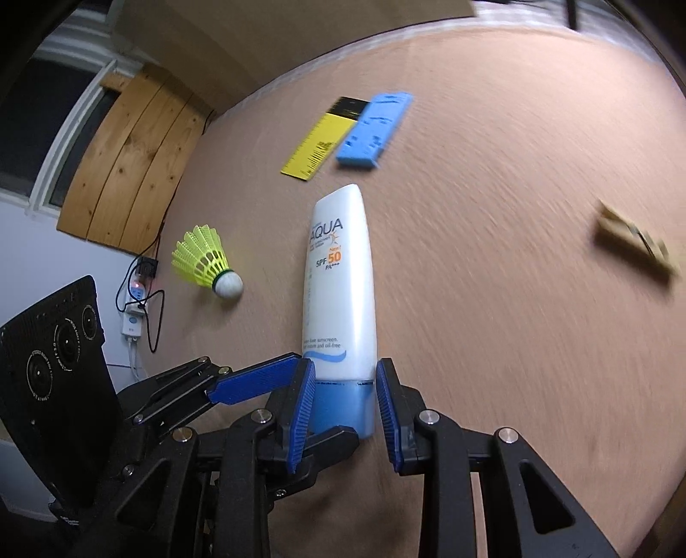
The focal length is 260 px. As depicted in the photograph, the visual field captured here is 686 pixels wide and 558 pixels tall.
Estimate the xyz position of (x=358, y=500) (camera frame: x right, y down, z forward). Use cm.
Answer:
(0.9, 12.7, 12.9)

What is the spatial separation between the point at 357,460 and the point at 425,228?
0.466ft

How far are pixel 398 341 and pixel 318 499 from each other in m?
0.127

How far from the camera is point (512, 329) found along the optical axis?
0.345 ft

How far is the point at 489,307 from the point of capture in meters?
0.114

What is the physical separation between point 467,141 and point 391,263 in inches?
3.74

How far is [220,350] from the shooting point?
24.1cm

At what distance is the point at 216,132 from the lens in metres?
0.428

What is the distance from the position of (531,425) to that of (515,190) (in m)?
0.119

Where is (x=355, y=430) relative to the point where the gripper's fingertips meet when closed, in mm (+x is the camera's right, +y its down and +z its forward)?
(5, 27, -13)

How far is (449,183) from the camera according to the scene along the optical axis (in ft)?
0.445

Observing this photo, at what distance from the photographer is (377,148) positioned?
0.162 metres

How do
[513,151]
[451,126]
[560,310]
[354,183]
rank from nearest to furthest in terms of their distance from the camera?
1. [560,310]
2. [513,151]
3. [451,126]
4. [354,183]

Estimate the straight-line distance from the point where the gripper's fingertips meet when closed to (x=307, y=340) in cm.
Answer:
2.6

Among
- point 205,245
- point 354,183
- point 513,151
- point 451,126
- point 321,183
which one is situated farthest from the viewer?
point 205,245

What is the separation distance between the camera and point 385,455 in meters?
0.128

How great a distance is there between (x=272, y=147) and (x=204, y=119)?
453 millimetres

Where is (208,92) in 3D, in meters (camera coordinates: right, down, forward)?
(-0.292, -0.444, 0.383)

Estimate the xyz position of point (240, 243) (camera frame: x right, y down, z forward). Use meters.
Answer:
(-0.106, -0.056, 0.253)

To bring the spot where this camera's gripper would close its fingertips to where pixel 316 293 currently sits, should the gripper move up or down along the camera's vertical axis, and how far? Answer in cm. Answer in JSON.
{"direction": "up", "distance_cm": 3.9}

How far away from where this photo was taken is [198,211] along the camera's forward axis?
14.02 inches

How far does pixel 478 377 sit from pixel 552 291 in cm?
5.5

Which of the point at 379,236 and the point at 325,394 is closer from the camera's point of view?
the point at 325,394

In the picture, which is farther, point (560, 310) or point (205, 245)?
point (205, 245)

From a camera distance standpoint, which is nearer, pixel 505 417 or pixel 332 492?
pixel 505 417

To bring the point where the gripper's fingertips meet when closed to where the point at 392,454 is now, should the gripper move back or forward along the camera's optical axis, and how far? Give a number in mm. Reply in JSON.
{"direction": "back", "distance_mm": 62}

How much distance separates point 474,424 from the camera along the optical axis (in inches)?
4.18
